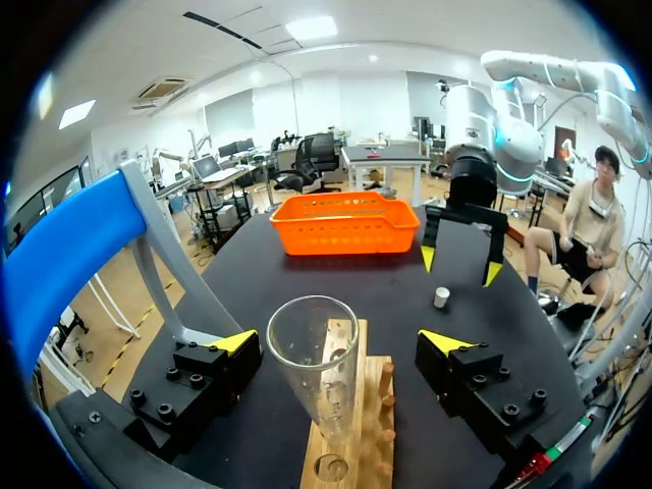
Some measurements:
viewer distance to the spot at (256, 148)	4.79 meters.
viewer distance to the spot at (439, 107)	3.86 meters.
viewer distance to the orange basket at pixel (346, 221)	0.39 meters.
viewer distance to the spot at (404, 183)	3.52 meters.
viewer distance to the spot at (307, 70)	3.45 meters.
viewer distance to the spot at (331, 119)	4.24 meters.
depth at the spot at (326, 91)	3.86 meters.
